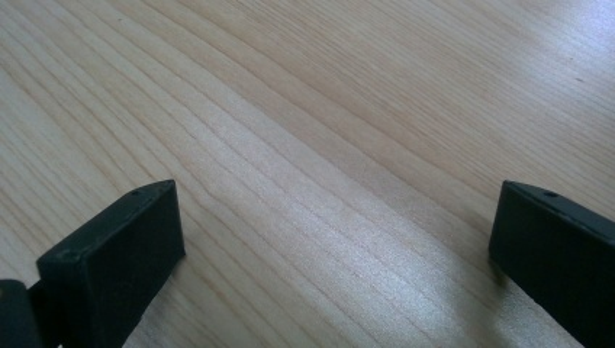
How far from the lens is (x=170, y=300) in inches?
3.48

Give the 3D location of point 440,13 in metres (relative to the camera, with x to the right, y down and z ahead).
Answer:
(0.061, -0.074, 0.143)

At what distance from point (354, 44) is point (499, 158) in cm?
7.3

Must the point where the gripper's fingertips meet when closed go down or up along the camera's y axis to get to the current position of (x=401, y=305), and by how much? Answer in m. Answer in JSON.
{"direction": "down", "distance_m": 0.028}

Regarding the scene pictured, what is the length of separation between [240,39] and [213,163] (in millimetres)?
61

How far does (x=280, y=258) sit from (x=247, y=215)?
0.057 ft

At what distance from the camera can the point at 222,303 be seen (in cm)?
8.8

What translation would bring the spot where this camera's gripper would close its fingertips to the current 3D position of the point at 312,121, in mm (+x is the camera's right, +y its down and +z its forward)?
(-7, -28, 4)

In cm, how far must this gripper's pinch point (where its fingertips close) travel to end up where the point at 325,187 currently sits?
1.0

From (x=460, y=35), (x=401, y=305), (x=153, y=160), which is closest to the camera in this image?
(x=401, y=305)

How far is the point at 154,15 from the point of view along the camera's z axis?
5.61 inches

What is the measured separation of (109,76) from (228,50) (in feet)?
0.16

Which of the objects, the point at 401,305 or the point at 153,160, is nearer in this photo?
the point at 401,305

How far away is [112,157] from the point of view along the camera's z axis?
109mm

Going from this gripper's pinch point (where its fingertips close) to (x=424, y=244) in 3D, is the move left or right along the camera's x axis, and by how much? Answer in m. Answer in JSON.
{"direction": "right", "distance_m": 0.027}

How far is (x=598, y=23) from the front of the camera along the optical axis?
0.457ft

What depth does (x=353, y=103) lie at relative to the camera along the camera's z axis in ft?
0.39

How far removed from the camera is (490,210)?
3.94 inches

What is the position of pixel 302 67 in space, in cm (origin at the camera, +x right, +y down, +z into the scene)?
(-0.2, -4.4, 12.8)

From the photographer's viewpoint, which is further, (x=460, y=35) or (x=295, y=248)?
(x=460, y=35)

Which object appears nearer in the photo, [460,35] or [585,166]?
[585,166]

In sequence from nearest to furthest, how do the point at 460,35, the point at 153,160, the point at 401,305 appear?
the point at 401,305
the point at 153,160
the point at 460,35

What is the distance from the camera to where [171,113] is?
11.8 centimetres

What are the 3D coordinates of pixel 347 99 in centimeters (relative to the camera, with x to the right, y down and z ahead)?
(1.6, -2.9, 12.1)

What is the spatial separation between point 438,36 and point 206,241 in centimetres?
12.6

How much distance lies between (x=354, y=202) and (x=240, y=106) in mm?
56

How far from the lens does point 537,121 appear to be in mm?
116
